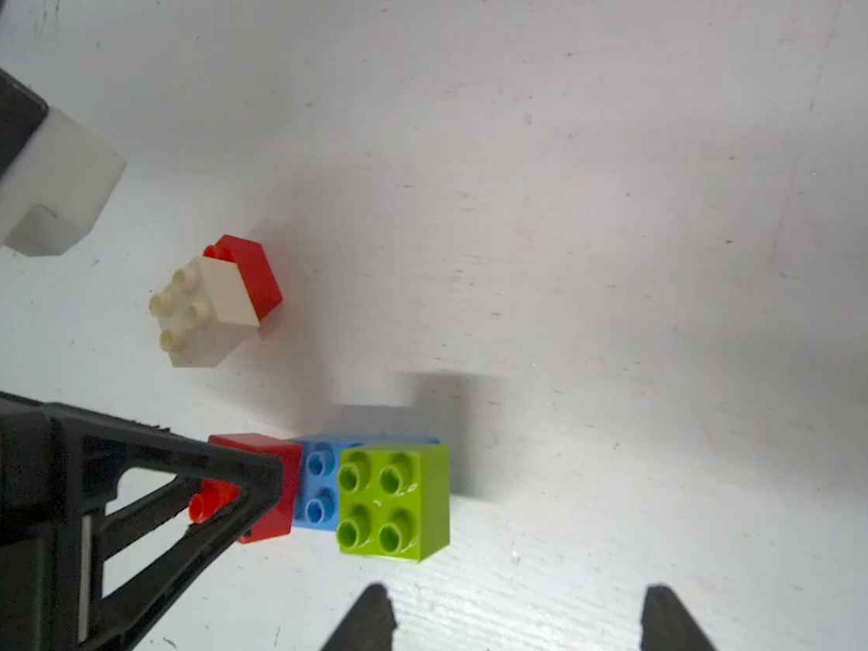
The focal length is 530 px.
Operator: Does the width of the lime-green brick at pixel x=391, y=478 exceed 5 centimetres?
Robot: no
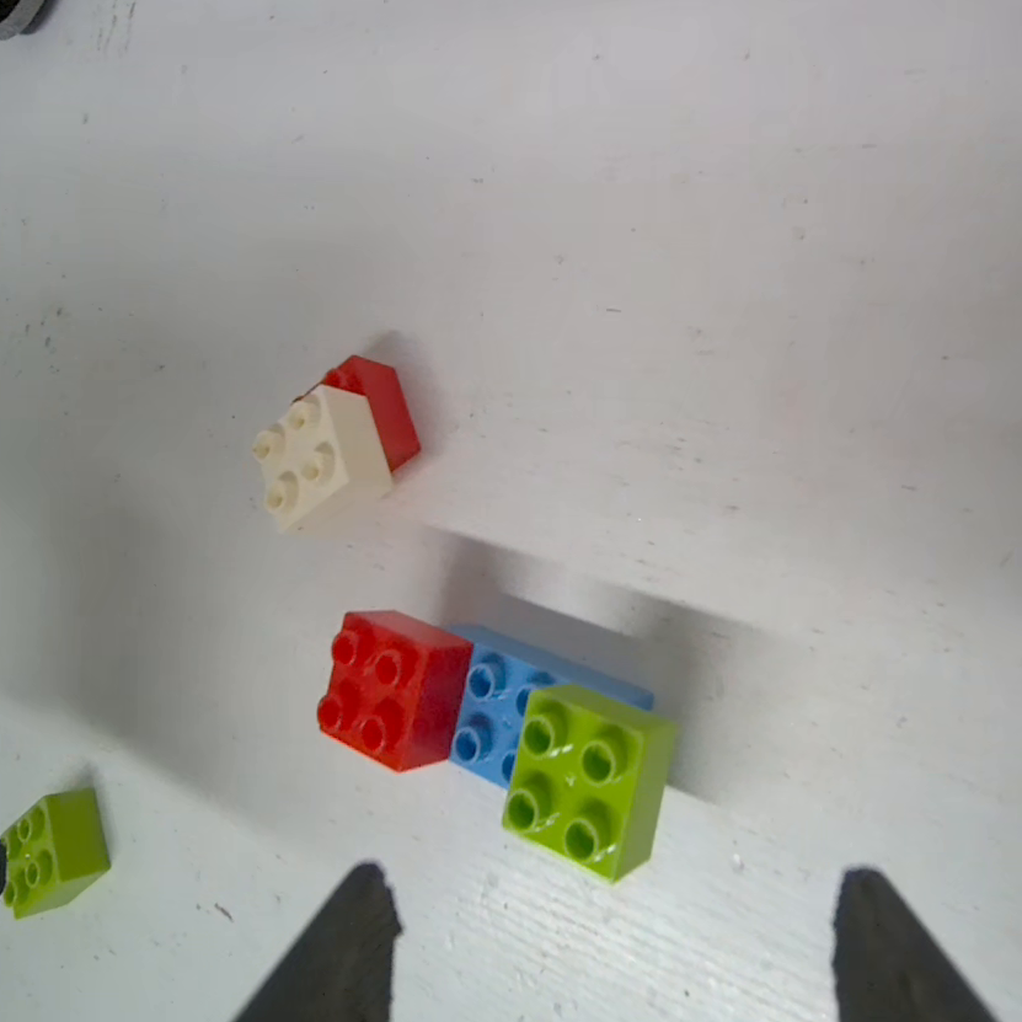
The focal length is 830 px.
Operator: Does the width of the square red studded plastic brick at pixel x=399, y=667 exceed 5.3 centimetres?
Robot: no
